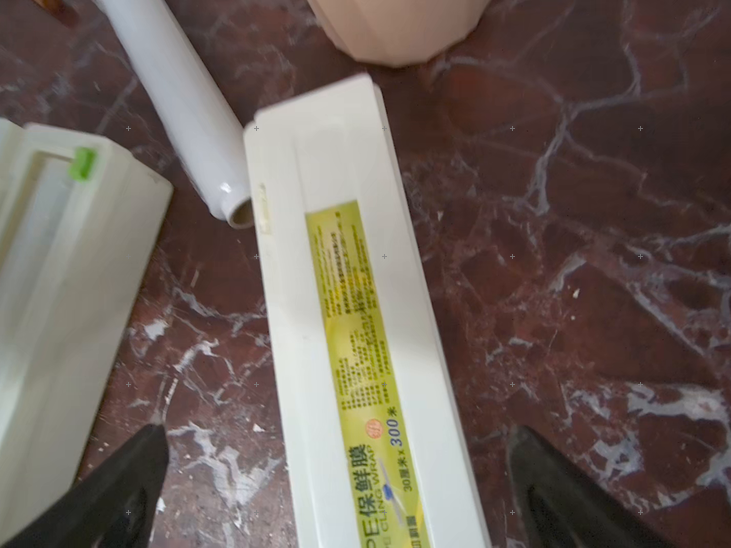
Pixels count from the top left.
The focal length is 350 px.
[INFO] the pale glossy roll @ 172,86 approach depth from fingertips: 25.3 centimetres.
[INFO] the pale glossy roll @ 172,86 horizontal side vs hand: Left.
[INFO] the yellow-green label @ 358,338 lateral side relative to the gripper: Right.
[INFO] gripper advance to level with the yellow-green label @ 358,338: 7.2 centimetres.
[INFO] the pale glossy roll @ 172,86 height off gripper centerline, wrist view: 6.9 centimetres up.
